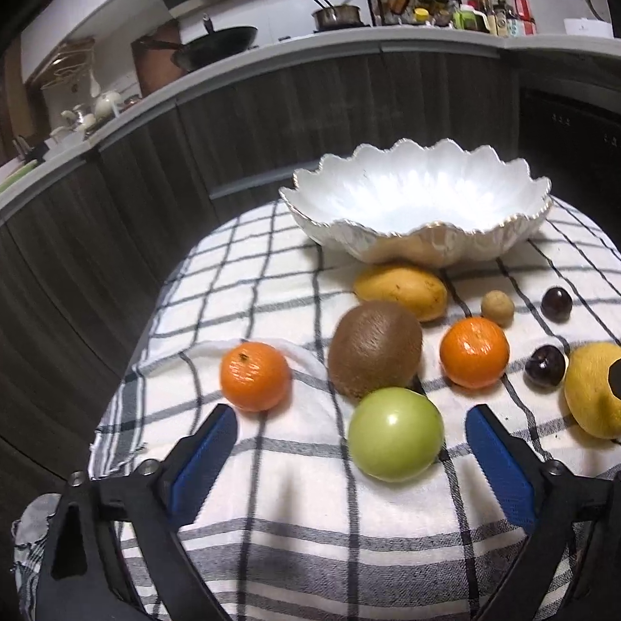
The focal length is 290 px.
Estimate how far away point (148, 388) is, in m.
0.215
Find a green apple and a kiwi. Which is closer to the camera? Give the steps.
Green apple: pixel (395, 436), depth ≈ 12.2 cm
Kiwi: pixel (374, 352), depth ≈ 16.0 cm
Comparison: 12.2 < 16.0
Answer: green apple
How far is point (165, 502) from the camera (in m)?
0.053
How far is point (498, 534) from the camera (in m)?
0.111
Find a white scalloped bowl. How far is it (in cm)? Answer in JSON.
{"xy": [440, 206], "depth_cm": 34.1}
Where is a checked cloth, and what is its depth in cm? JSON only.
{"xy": [292, 535], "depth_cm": 12.9}
